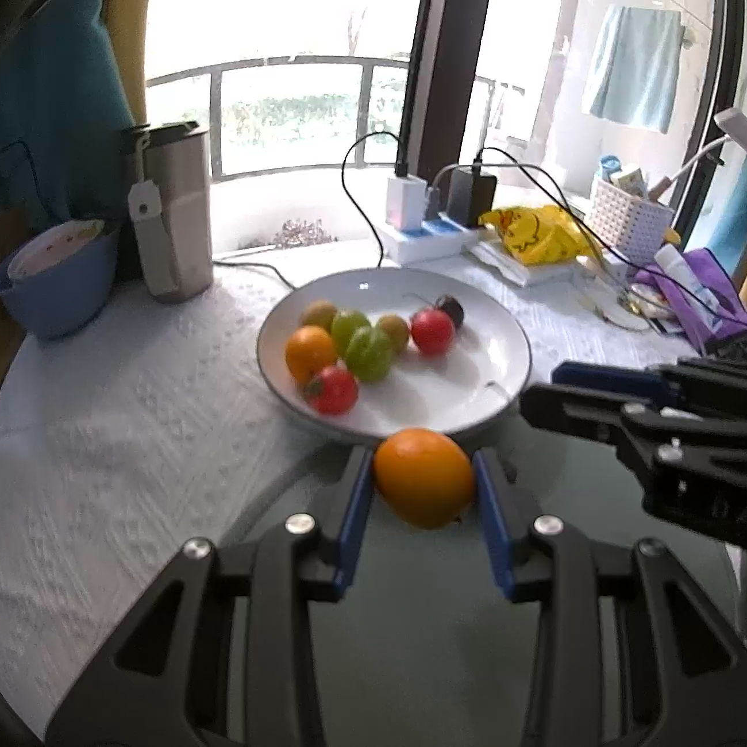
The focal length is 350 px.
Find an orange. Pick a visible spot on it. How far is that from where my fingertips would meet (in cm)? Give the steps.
Where the fingertips would meet: pixel (419, 463), depth ≈ 13.1 cm
Orange: pixel (425, 477), depth ≈ 10.6 cm
Forward = object depth - fingertip depth = 10.6 - 13.1 = -2.5 cm
Right of the fingertips ≈ 0.2 cm
Down from the fingertips ≈ -0.2 cm
Distance = √(forward² + right² + down²) = √((-2.5)² + 0.2² + (-0.2)²) = 2.5 cm
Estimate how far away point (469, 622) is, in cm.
12.8
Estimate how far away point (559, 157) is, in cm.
180.2
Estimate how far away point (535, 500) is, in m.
0.09
